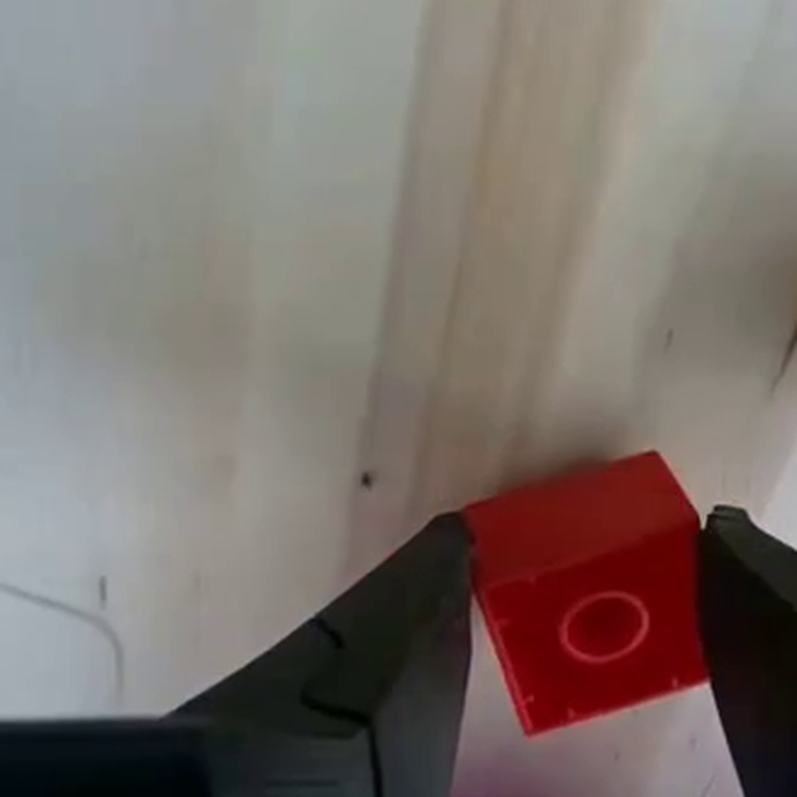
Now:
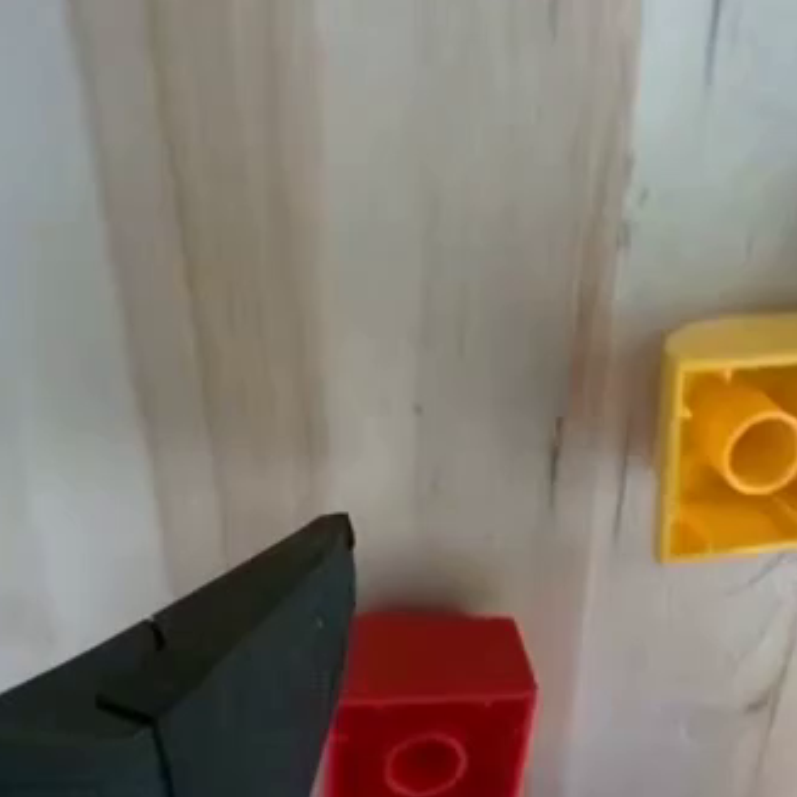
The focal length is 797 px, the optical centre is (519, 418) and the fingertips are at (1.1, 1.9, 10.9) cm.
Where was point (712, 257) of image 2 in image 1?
out of view
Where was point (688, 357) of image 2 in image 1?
out of view
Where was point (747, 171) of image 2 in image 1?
out of view
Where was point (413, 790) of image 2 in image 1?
[595, 656]
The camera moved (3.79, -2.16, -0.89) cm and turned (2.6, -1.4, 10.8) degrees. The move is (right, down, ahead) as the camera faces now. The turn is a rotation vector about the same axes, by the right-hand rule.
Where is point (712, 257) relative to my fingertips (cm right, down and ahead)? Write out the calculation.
Match in image 1: out of view, so can't triangulate
Depth ≈ 12.4 cm
Right of the camera = (x - centre x) * depth / focal length = (712 - 519) * 12.4 / 797 = 3.0 cm
Down from the camera = (y - centre y) * depth / focal length = (257 - 418) * 12.4 / 797 = -2.5 cm
Offset = (right, down, depth) - fingertips = (3.0, -2.5, 12.4) - (1.1, 1.9, 10.9) = (1.9, -4.4, 1.5) cm
Is that point where the fingertips would close? no
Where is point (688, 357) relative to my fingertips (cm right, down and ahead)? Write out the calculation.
Match in image 1: out of view, so can't triangulate
Depth ≈ 10.8 cm
Right of the camera = (x - centre x) * depth / focal length = (688 - 519) * 10.8 / 797 = 2.3 cm
Down from the camera = (y - centre y) * depth / focal length = (357 - 418) * 10.8 / 797 = -0.8 cm
Offset = (right, down, depth) - fingertips = (2.3, -0.8, 10.8) - (1.1, 1.9, 10.9) = (1.2, -2.7, -0.1) cm
Is that point where the fingertips would close? no
